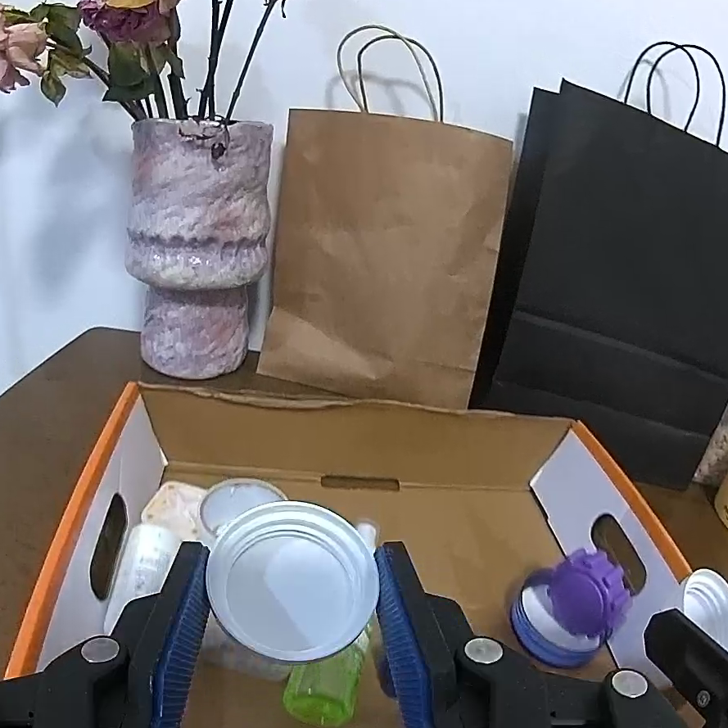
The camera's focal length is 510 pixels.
Q1. Facing the lens head-on, would the purple lid at (587,585) be off to your left or right?
A: left
B: right
A1. A

Q2. Making a two-panel strip of the purple lid at (587,585) and the white lid at (291,575) arranged as they are in the photo, which panel goes on the right, the purple lid at (587,585) or the white lid at (291,575)?
A: the purple lid
B: the white lid
A2. A

Q3. Of the statements the white lid at (291,575) is nearer or the purple lid at (587,585) is nearer, regarding closeness to the lens, which one is an error?
A: the purple lid is nearer
B: the white lid is nearer
A3. A

Q4. Does `assert z(the purple lid at (587,585)) >= z(the white lid at (291,575))` pass, with z the distance along the camera's optical axis?
A: yes
B: no
A4. A

